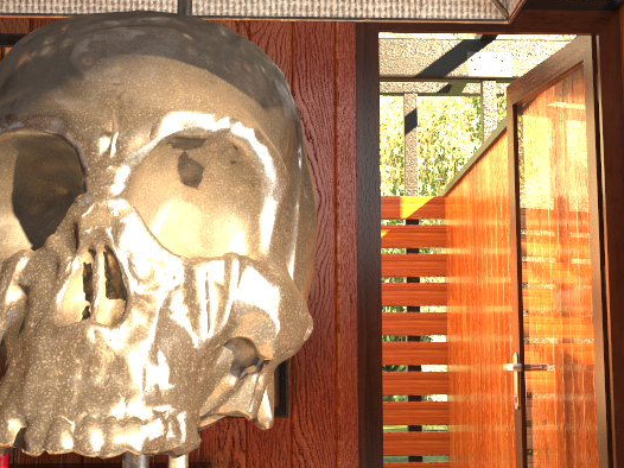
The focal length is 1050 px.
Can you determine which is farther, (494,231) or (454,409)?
(454,409)

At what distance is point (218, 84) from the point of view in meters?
0.32

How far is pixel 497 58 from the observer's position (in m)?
5.24

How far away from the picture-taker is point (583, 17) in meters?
2.94

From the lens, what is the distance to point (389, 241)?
6.13 meters

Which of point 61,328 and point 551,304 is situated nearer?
point 61,328

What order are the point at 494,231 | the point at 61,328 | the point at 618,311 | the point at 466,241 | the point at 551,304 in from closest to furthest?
the point at 61,328, the point at 618,311, the point at 551,304, the point at 494,231, the point at 466,241

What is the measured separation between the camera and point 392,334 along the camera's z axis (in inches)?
238

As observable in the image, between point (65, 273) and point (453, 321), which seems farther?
point (453, 321)

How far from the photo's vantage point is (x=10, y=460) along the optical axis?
2.75 meters

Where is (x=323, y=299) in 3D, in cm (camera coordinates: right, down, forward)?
(3, 18, 283)

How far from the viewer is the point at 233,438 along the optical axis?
9.10 feet

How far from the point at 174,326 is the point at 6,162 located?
0.24 ft

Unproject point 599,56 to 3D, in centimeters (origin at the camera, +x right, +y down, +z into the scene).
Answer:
(81, -50, 293)

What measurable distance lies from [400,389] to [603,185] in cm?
330

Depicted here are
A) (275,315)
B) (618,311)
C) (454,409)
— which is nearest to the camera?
(275,315)

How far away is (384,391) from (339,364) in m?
3.28

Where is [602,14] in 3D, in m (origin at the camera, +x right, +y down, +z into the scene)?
(0.82, -0.62, 2.95)

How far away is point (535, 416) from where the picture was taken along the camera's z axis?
132 inches

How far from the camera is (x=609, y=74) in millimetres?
2923

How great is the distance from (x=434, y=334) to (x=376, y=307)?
10.9ft

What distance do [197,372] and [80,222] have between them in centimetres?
5

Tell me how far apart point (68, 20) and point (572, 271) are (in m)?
2.91
